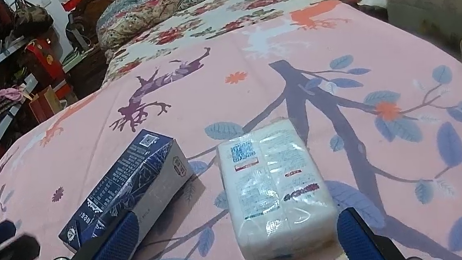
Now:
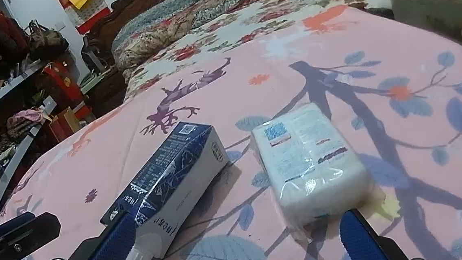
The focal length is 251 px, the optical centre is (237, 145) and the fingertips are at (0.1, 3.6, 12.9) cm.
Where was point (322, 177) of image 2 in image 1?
[285, 218]
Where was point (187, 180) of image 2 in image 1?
[145, 199]
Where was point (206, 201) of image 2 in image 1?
[166, 218]
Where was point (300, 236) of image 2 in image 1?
out of view
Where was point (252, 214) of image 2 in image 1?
[212, 239]
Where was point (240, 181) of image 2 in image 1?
[203, 199]
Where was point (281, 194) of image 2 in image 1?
[240, 231]
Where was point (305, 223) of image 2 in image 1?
out of view
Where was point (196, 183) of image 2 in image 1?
[155, 201]
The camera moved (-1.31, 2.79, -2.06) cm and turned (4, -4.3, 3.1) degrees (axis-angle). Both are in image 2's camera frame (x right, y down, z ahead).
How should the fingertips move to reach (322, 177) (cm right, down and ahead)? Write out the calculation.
Match in image 1: (285, 218)
Lens distortion: small
With the camera's turn undone = (285, 218) rotated by (-4, 4.3, -3.1) degrees = (311, 236)
Disparity in y = 236 - 177 = 59 px
Pixels from centre = 236 - 145 = 91 px
Depth = (focal length × move down - pixels from centre × move ahead) / disparity = (251 × 2.79 - 91 × (-2.06)) / 59 = (700.29 - (-187.46)) / 59 = 887.75 / 59 = 15.0 cm
Right of the camera ≈ 5.3 cm
Down from the camera ≈ 2.0 cm
From the fingertips = (right, down, depth) - fingertips = (5.3, 2.0, 15.0) - (0.1, 3.6, 12.9) = (5.2, -1.6, 2.1) cm
Would the fingertips close on that exact spot? no
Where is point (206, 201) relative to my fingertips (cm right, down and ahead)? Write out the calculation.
Match in image 1: (166, 218)
Lens distortion: too large to triangulate
Depth by eye ≈ 22.1 cm
Right of the camera ≈ -2.8 cm
Down from the camera ≈ 5.1 cm
From the fingertips = (right, down, depth) - fingertips = (-2.8, 5.1, 22.1) - (0.1, 3.6, 12.9) = (-2.9, 1.5, 9.2) cm
Would the fingertips close on that exact spot? no
